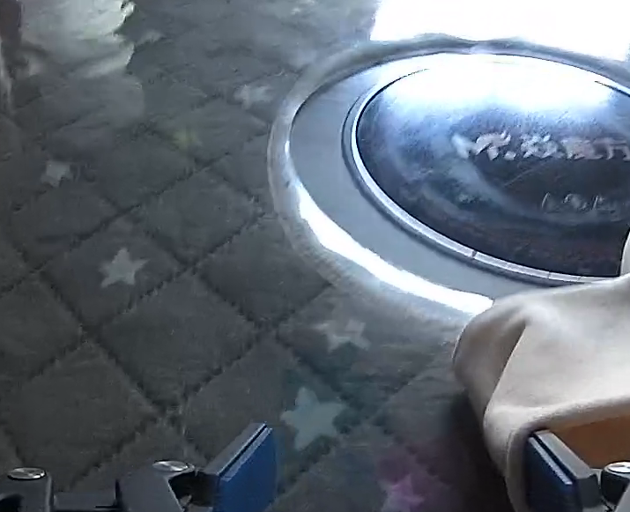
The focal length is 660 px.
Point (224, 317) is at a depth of 0.273 m.
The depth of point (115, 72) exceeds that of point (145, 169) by 0.092 m.
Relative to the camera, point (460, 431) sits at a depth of 0.228 m.
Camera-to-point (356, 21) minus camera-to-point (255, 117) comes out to 0.115 m.
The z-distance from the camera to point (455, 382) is 0.245 m.
